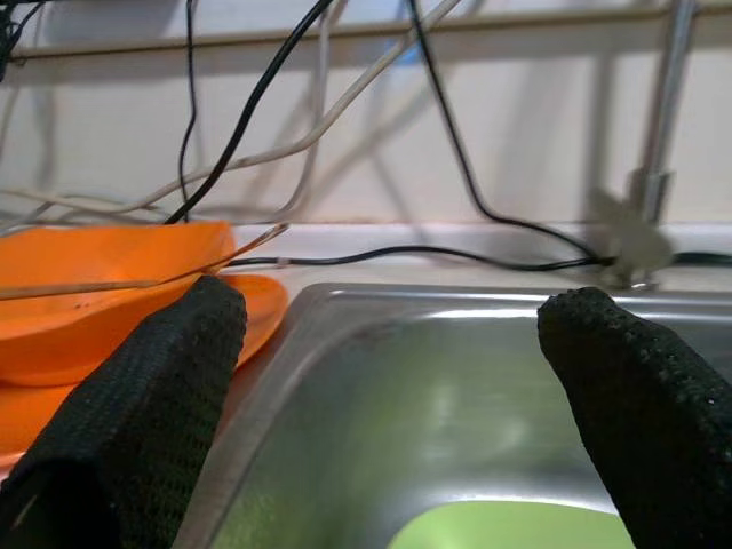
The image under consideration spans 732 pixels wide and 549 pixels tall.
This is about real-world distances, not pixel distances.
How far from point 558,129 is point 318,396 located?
29.5cm

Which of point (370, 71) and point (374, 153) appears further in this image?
point (374, 153)

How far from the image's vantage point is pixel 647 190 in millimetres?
327

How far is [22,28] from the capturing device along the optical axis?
0.396 metres

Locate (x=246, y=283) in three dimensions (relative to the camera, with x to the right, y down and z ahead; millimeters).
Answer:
(-95, 11, 353)

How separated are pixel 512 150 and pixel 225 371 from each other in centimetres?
36.5

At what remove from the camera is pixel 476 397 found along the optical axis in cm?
33.7

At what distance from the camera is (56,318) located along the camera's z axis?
0.186 m

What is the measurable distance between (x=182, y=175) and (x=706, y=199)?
47.3 cm

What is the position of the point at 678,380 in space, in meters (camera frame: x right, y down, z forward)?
(0.044, 0.016, 0.065)

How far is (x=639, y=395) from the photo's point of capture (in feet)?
0.232

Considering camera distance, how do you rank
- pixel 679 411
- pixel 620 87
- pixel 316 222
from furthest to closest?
pixel 316 222
pixel 620 87
pixel 679 411

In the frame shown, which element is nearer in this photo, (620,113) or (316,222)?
(620,113)

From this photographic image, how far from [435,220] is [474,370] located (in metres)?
0.153

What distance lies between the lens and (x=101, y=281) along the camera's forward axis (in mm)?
332

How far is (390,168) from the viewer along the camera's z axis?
417mm

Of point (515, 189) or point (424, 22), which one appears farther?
point (515, 189)

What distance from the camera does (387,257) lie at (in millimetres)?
424

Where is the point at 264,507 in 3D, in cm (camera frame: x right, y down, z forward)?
(-4.6, 10.6, 20.1)

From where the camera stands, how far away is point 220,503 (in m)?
0.178

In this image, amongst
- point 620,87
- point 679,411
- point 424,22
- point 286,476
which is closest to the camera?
point 679,411

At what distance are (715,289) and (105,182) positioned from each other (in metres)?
0.555

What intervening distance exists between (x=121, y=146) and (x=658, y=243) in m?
0.474
